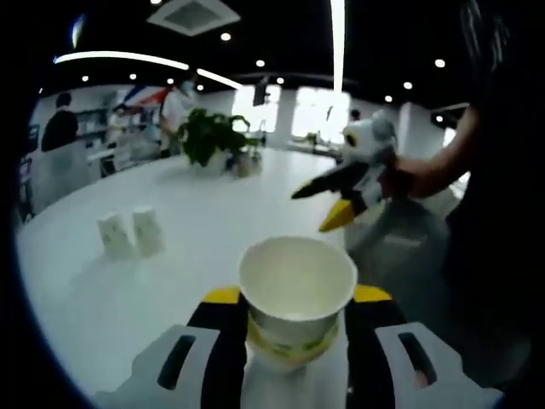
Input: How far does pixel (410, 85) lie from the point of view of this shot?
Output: around 2.88 metres
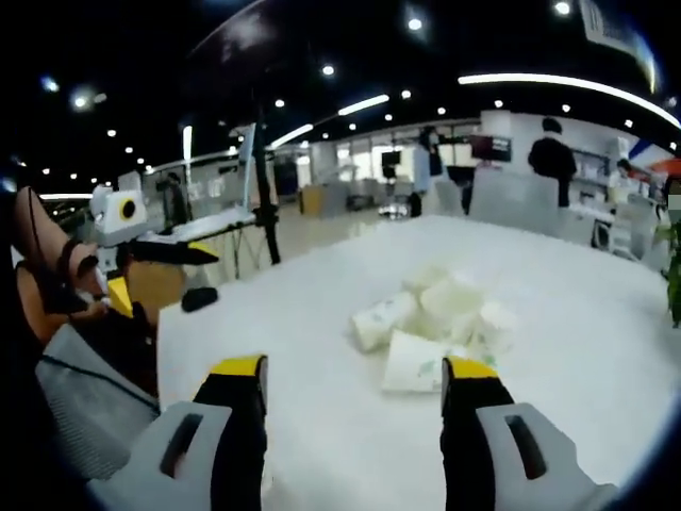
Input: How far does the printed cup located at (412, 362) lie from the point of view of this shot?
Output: around 0.20 metres
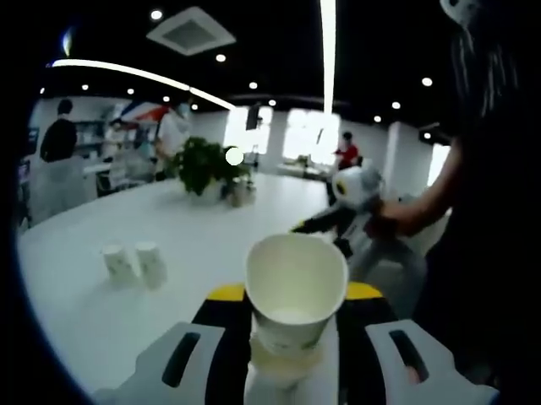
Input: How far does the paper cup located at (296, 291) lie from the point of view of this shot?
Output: around 0.13 metres
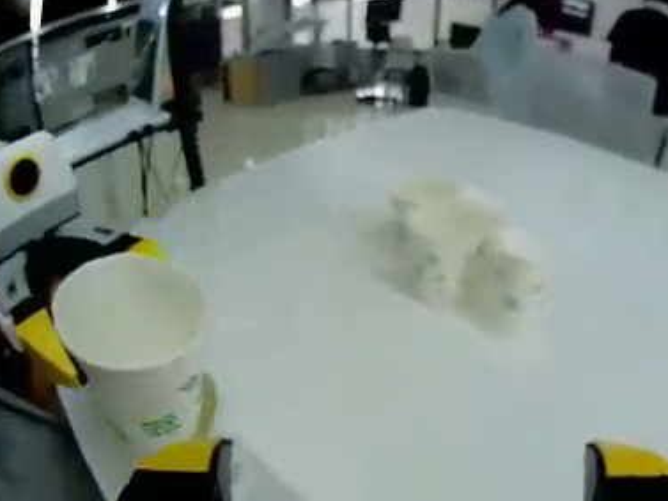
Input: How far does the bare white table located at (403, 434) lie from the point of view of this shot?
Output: around 0.24 metres
